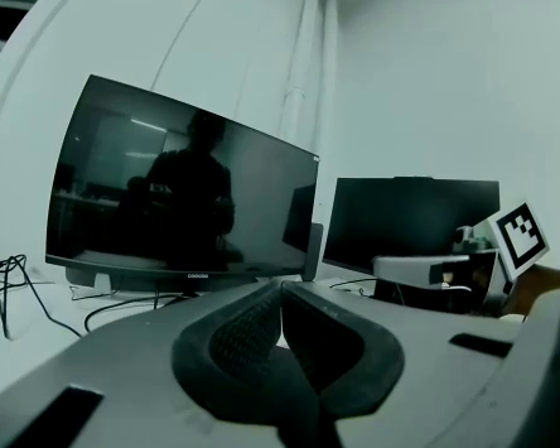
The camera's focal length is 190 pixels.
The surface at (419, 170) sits 735 millimeters from the camera.
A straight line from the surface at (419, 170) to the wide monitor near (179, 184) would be 933 millimeters long.
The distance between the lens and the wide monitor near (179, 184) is 346 millimeters.
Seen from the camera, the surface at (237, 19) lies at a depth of 533 millimeters.
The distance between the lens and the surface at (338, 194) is 686 millimeters.
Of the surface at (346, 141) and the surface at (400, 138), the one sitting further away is the surface at (346, 141).
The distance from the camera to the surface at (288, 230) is 521 millimeters.
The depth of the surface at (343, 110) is 1002 millimeters.
